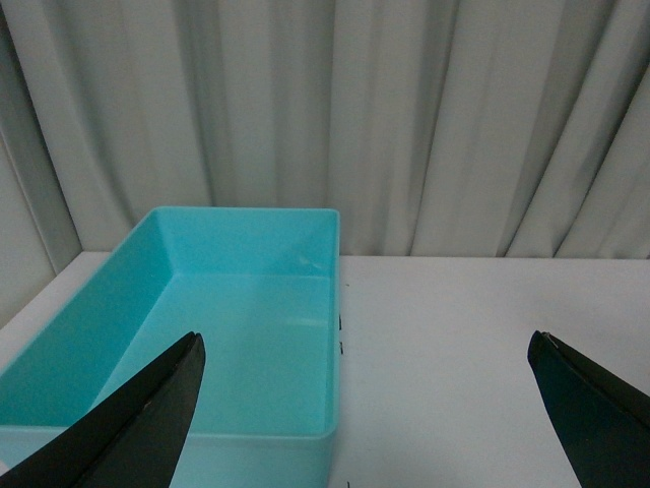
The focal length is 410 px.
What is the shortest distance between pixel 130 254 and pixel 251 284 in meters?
0.16

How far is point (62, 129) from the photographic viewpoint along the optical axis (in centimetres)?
51.2

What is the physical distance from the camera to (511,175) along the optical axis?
0.54 meters

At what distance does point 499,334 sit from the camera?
48.3 centimetres

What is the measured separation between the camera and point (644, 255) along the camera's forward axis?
0.63 metres

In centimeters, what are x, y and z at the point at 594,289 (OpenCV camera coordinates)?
(38.2, 5.6, 56.8)

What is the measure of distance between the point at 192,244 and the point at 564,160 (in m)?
0.50

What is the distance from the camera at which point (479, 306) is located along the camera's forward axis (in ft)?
1.73

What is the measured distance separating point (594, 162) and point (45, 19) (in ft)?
2.25

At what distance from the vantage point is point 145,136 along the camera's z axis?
523 mm

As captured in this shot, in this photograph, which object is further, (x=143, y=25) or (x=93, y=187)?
(x=93, y=187)

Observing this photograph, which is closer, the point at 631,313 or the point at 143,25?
the point at 143,25

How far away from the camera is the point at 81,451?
0.206 ft

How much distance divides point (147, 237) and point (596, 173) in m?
0.60

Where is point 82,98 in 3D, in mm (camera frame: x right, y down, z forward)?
(-297, -186, 493)

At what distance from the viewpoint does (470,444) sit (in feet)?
1.17

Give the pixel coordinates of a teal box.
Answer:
(330, 305)
